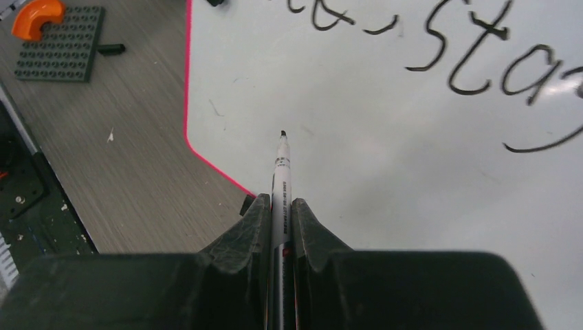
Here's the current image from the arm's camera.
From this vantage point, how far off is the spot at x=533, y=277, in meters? 0.220
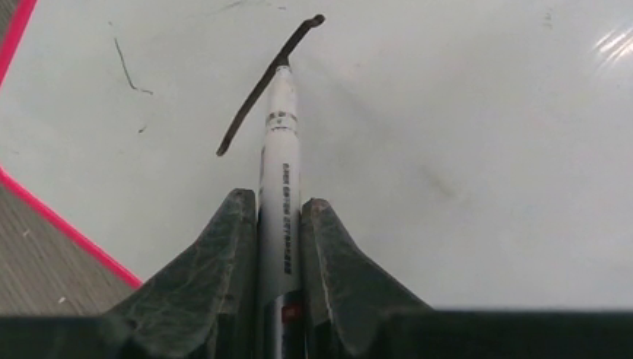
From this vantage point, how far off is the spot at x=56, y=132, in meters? 0.245
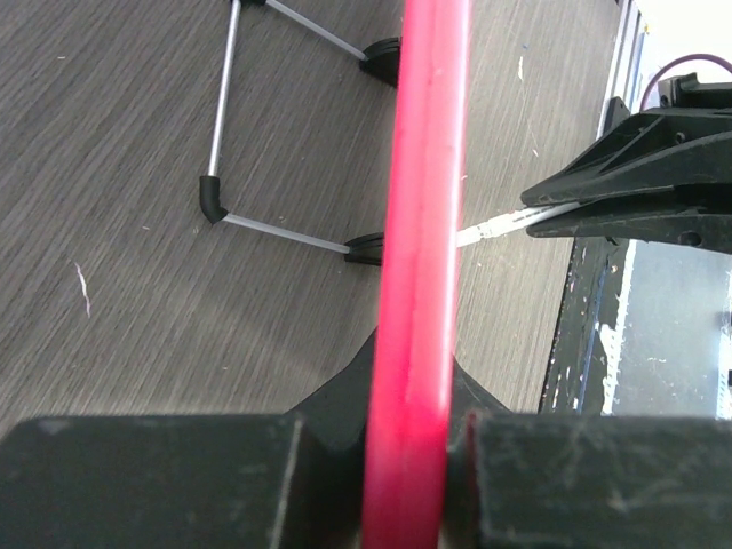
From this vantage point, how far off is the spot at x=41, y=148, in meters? 0.244
